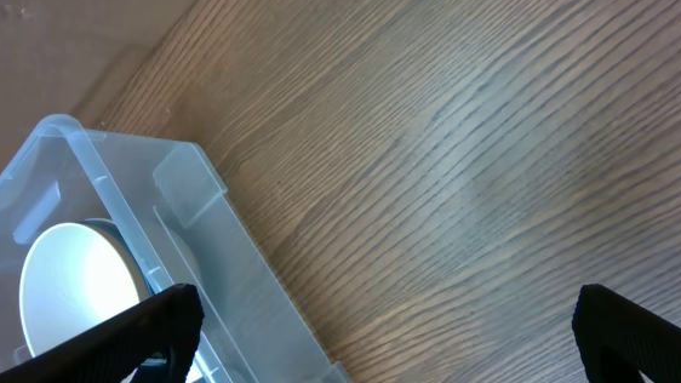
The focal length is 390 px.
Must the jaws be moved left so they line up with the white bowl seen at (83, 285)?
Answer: Yes
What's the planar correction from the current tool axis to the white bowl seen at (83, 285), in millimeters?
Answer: left 298 / down 200
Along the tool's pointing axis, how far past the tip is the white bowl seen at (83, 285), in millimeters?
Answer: 227
